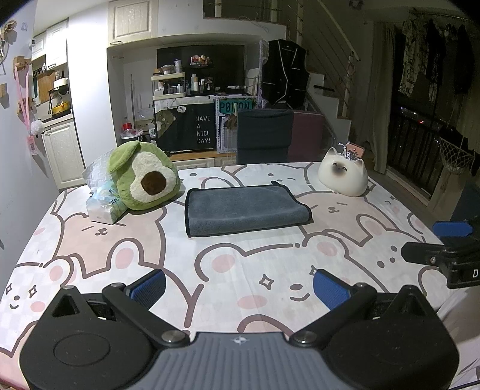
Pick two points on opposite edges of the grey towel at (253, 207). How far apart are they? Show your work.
Actual size: about 29.5 cm
Edge pixels: (185, 213), (300, 203)
Apparent size = sqrt((300 - 185)^2 + (213 - 203)^2) = 115 px
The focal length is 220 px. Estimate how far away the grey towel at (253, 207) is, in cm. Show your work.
Depth = focal length * actual size / apparent size = 220 * 29.5 / 115 = 56.4 cm
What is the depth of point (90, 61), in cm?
132.0
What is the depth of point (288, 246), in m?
0.469
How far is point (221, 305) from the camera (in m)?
0.352
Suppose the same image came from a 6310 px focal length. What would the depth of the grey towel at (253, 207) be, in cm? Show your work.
Depth = focal length * actual size / apparent size = 6310 * 29.5 / 115 = 1618.7 cm
